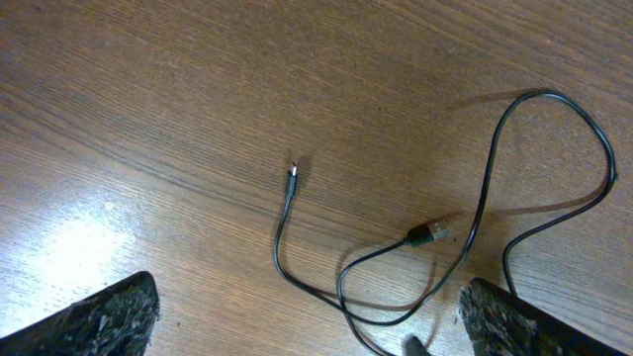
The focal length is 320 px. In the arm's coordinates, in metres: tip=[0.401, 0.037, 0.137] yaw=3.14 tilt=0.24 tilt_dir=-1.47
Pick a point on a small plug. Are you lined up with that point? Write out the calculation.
Small plug: at (425, 232)
Going straight down, the gripper lands at: (321, 182)
Offset right in the image ≈ 0.079 m
Offset up in the image ≈ -0.038 m
Image right, in the arm's axes = (cos(yaw), sin(yaw)) = (cos(3.14), sin(3.14)) = (-1.000, 0.002)
Image up, in the arm's axes = (-sin(yaw), cos(yaw)) = (-0.002, -1.000)
Move = offset right × image right + offset up × image up = 0.079 × (-1.000, 0.002) + (-0.038) × (-0.002, -1.000) = (-0.079, 0.038) m
Target = tip + move = (0.401, 0.037) + (-0.079, 0.038) = (0.322, 0.075) m
Length of the move = √((-0.079)² + 0.038²) = 0.088 m
Lined up (within 0.02 m)? 0.088 ≥ 0.02, so no
